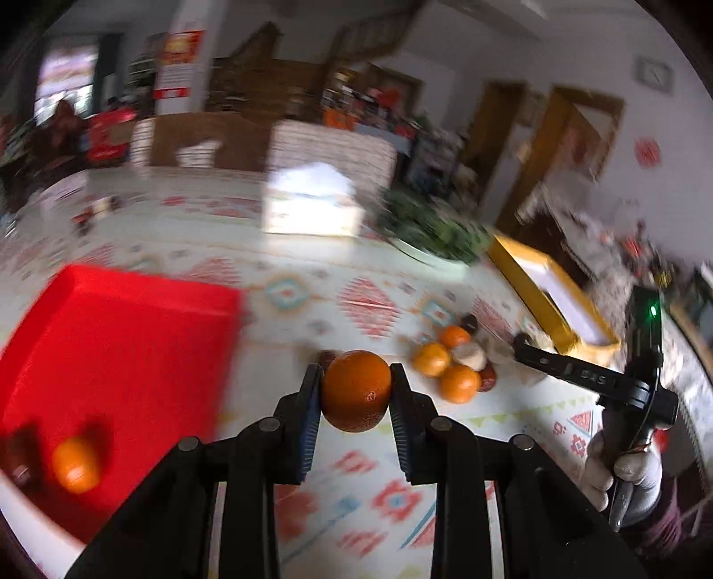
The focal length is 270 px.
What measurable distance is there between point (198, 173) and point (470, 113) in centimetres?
416.4

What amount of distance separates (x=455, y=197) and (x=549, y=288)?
10.718 ft

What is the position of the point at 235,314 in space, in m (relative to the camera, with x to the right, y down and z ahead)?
(-0.113, 0.013, 0.239)

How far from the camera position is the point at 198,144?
65.5 cm

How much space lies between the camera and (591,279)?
1088 mm

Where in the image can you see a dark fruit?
(17, 450)

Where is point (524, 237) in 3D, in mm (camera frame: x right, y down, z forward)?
(1202, -446, 1648)

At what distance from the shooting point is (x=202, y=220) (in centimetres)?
36.1

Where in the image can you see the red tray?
[116,338]

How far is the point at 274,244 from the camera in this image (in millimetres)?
359

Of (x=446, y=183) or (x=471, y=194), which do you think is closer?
(x=471, y=194)

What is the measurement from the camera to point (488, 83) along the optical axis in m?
2.625

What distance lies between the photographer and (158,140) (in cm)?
60.3

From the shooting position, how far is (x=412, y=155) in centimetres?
358.8

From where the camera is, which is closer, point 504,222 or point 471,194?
point 504,222

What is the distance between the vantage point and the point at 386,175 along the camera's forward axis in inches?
34.99

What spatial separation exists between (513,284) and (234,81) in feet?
13.562

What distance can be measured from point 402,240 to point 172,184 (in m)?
0.483
